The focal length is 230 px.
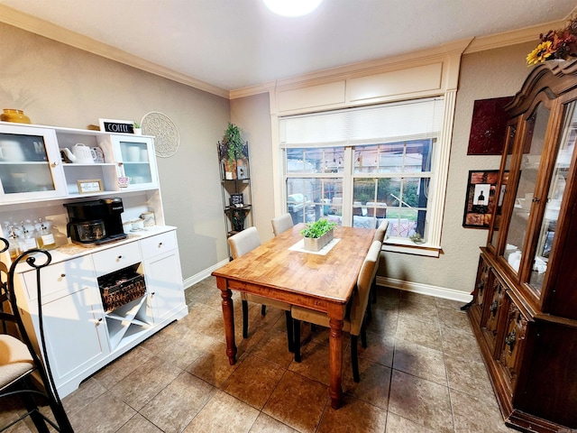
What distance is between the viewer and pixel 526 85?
158 cm

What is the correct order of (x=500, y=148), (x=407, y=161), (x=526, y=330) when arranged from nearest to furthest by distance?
(x=526, y=330)
(x=500, y=148)
(x=407, y=161)

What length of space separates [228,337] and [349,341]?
3.34 ft

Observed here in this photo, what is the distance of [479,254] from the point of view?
2432mm

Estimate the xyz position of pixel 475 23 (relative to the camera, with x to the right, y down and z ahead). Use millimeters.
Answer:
(1472, -1522, 1843)

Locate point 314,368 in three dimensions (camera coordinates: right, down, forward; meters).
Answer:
(0.19, 1.14, 1.75)

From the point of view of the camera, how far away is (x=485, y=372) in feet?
5.52

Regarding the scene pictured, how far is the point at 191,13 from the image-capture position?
1.66 metres

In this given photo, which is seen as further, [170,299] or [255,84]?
[255,84]

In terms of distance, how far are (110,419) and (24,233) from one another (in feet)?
4.52

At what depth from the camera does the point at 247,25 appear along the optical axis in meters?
1.82

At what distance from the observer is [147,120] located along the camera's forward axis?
7.99 feet

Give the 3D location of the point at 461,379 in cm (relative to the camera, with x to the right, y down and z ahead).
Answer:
(120, 113, 163)

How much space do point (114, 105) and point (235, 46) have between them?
1242 mm

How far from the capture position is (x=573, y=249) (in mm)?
1137

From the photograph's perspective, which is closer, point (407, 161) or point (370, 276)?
point (370, 276)

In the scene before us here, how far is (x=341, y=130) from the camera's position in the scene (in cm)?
284

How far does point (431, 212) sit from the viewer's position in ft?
8.45

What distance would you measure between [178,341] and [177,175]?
70.3 inches

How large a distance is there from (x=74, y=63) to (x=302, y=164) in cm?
241

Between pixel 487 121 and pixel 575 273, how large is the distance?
163 centimetres

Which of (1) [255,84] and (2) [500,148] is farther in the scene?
(1) [255,84]

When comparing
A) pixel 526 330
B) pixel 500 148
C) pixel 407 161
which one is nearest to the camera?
pixel 526 330
